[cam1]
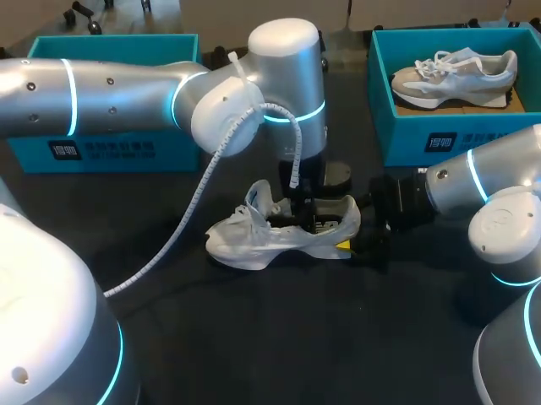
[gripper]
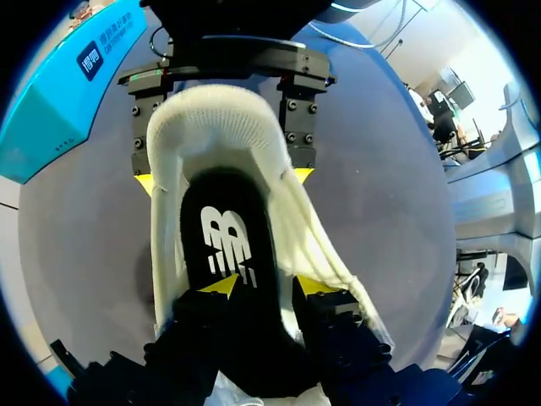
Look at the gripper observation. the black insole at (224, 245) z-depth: 4.2 in
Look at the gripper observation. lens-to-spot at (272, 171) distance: 2.8 in
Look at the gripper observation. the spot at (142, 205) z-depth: 5.4 in
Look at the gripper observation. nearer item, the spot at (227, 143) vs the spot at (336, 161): the spot at (227, 143)
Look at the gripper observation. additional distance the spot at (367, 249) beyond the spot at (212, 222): 2.7 in
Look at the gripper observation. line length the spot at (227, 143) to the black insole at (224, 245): 2.6 in
